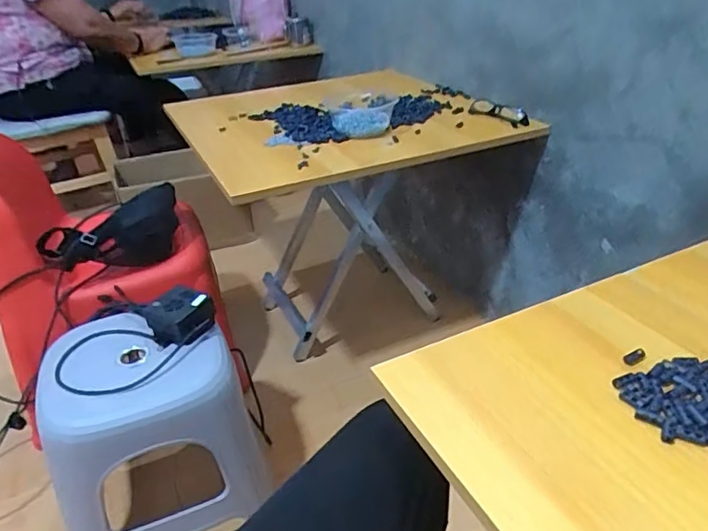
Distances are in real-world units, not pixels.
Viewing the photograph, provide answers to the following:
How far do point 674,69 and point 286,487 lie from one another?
2.528 ft

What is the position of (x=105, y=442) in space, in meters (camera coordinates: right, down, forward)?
(-0.321, 0.229, 0.699)

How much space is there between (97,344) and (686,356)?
76.1cm

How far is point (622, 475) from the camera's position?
1.178 feet

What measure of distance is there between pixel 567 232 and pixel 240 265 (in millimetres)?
1033

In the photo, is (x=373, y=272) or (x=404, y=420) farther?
(x=373, y=272)

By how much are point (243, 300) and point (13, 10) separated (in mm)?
1093

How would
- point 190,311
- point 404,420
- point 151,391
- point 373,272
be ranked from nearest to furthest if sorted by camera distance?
1. point 404,420
2. point 151,391
3. point 190,311
4. point 373,272

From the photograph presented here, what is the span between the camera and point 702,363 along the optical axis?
1.427 ft

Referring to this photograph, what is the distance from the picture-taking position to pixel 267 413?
1.10m

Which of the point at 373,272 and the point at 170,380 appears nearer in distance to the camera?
the point at 170,380

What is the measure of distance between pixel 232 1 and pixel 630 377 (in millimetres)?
1908

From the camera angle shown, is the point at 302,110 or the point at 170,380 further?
the point at 302,110

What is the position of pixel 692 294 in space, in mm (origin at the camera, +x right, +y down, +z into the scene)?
(327, 28, 523)

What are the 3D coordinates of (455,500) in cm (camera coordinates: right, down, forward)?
(16.3, 37.9, 87.2)

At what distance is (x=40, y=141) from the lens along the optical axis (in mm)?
1799

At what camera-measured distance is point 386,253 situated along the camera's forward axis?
1513 millimetres

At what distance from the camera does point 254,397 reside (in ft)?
3.65

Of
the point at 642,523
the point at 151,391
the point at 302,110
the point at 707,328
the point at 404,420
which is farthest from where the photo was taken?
the point at 302,110

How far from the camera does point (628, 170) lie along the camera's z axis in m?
0.89

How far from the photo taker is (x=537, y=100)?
102.2 cm

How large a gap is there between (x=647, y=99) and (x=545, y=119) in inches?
8.08

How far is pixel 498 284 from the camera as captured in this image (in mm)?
1196
